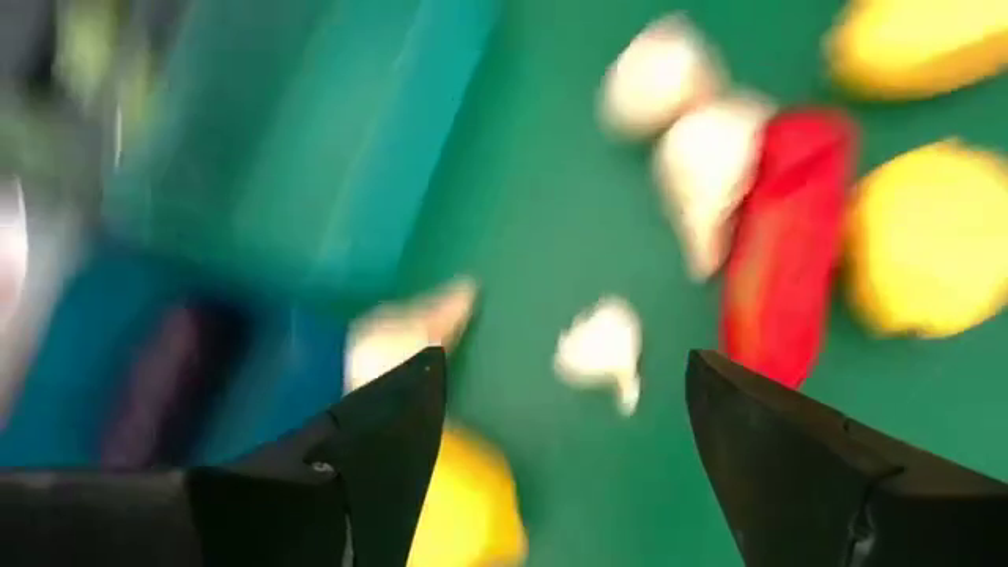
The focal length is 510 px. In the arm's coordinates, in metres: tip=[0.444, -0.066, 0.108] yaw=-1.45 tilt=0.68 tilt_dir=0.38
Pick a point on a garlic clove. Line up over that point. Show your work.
Garlic clove: at (600, 350)
Where the gripper would land: (589, 413)
Gap right in the picture ~ 0.007 m
Gap up in the picture ~ 0.022 m
Picture right, in the arm's axes = (cos(yaw), sin(yaw)) = (cos(-1.45), sin(-1.45)) = (0.121, -0.993)
Picture up, in the arm's axes = (-sin(yaw), cos(yaw)) = (0.993, 0.121)
Move = gap right * picture right + gap up * picture up = 0.007 * (0.121, -0.993) + 0.022 * (0.993, 0.121) = (0.023, -0.004) m
New position = tip + move = (0.444, -0.066) + (0.023, -0.004) = (0.467, -0.070) m
Distance to move = sqrt(0.023**2 + (-0.004)**2) = 0.023 m
Already lined up (within 0.02 m)? 0.023 >= 0.02, so no
